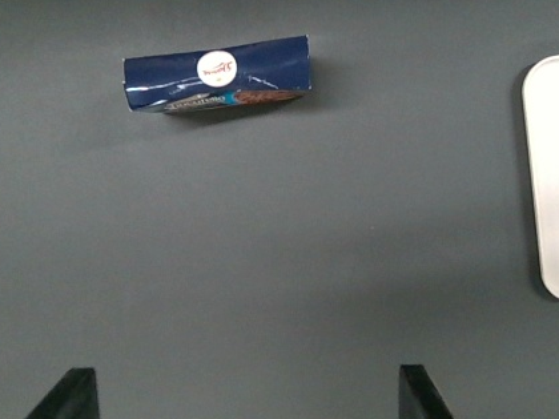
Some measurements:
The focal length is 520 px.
Of the cookie box at [217, 76] and point [43, 250], which sits deeper in the scene?

point [43, 250]

How far back from the lens is point [107, 234]? Answer in millimeters.

531

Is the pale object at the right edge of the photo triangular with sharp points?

No, the part of the pale object in view has rounded corners and a long straight side.

Checking: how far is point [139, 12] from my camera right now? Answer in millimeters.

497

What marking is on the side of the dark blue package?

It has a white circle with red lettering inside it.

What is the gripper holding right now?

Nothing, it's empty.

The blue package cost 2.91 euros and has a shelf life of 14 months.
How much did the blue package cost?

The blue package cost 2.91 euros.

